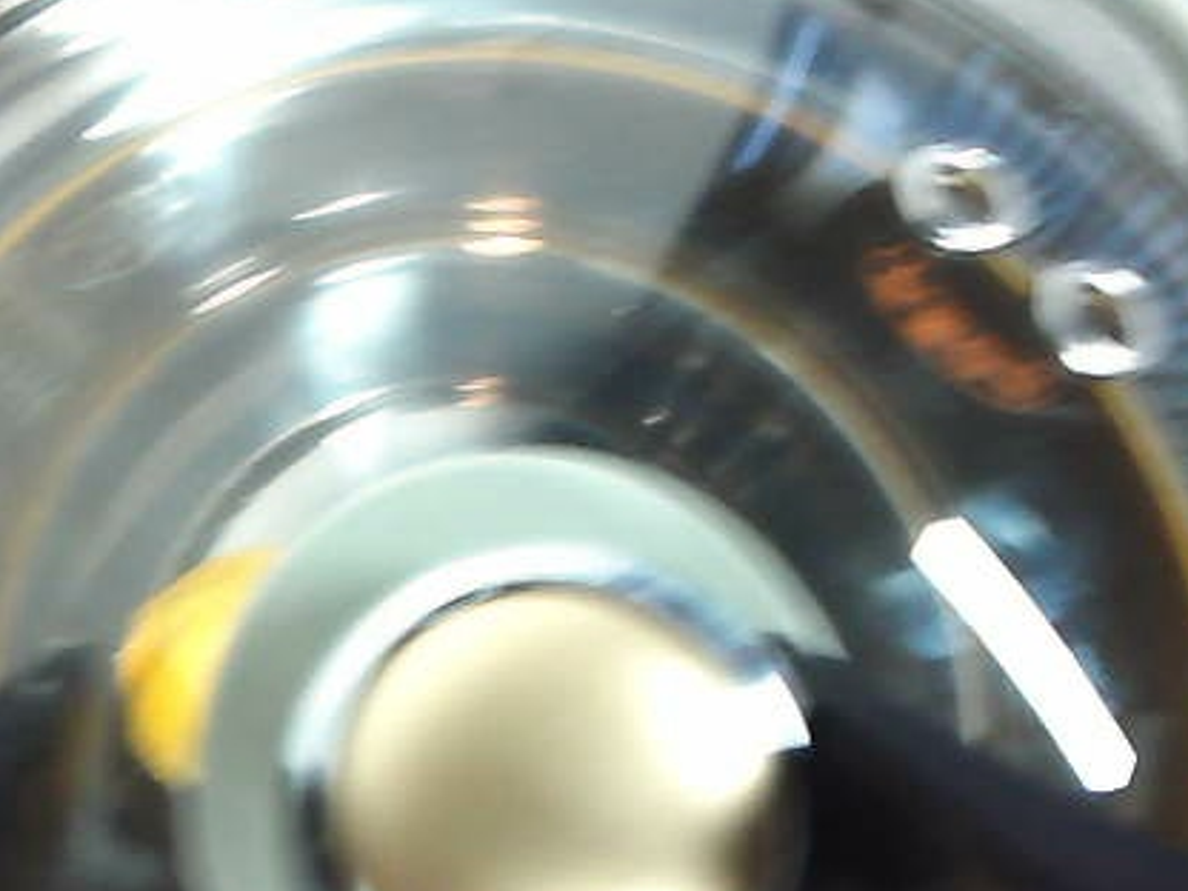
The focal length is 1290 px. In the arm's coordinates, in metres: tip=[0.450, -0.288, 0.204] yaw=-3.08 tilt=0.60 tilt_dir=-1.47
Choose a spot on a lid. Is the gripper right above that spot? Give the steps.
Lid: at (172, 235)
Spot straight below the gripper: (437, 733)
Gap right in the picture ~ -0.042 m
Gap up in the picture ~ 0.074 m
Picture right, in the arm's axes = (cos(yaw), sin(yaw)) = (cos(-3.08), sin(-3.08)) = (-0.998, -0.062)
Picture up, in the arm's axes = (-sin(yaw), cos(yaw)) = (0.062, -0.998)
Move = gap right * picture right + gap up * picture up = -0.042 * (-0.998, -0.062) + 0.074 * (0.062, -0.998) = (0.047, -0.071) m
New position = tip + move = (0.450, -0.288) + (0.047, -0.071) = (0.497, -0.359) m
Distance to move = sqrt(0.047**2 + (-0.071)**2) = 0.085 m
Lined up (within 0.02 m)? 0.085 >= 0.02, so no
